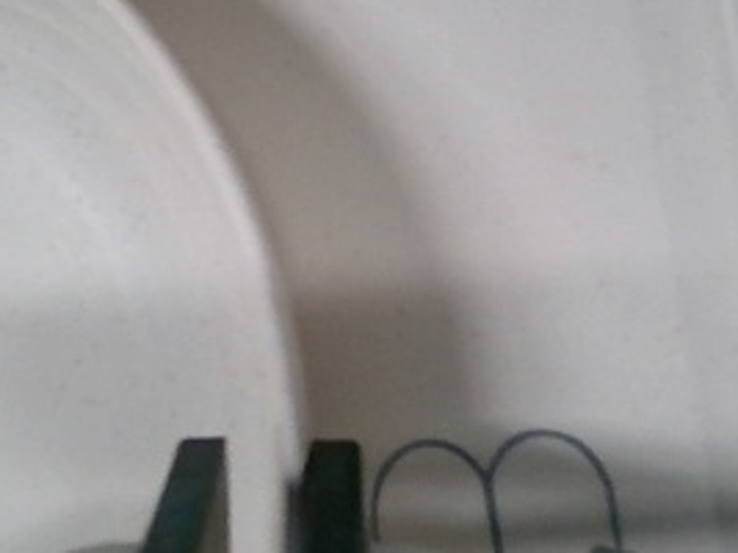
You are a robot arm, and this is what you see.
Input: What depth does the camera see the spot at pixel x=415, y=338 at?
Output: 183mm
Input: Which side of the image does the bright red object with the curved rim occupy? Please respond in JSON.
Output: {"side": "left", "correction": "The object with the curved rim is whitish, not bright red."}
Input: Work out how far the spot at pixel x=581, y=167 is from the camera's viewpoint.
Output: 171mm
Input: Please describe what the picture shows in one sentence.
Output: A blurry close-up shows a pale object with a curved edge casting a shadow on a whitish surface, with two dark gripper fingers and a thin dark looped line at the bottom.
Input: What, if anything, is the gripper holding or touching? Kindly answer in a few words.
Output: Possibly the pale curved rim
Input: Say the depth of the spot at pixel x=280, y=40.
Output: 184mm
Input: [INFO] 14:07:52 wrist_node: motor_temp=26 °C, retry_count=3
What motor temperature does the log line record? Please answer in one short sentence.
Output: The recorded motor temperature is 26 °C.
